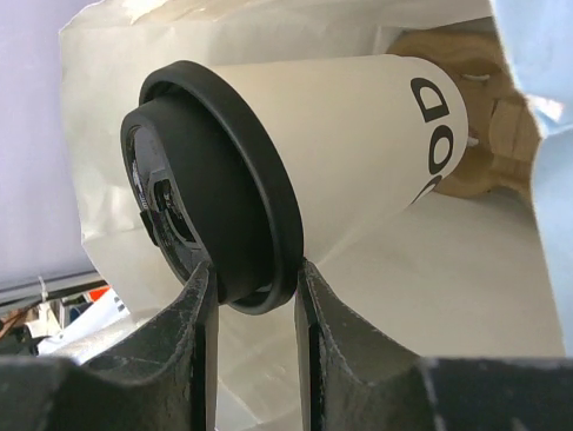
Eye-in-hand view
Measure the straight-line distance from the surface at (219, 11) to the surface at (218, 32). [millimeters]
10 millimeters.
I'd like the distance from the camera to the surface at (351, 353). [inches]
3.0 inches.
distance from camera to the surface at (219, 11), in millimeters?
199 millimeters.
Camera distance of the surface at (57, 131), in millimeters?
604 millimeters.
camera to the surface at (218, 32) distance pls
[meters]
0.208 meters.
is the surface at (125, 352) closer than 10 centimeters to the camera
Yep.
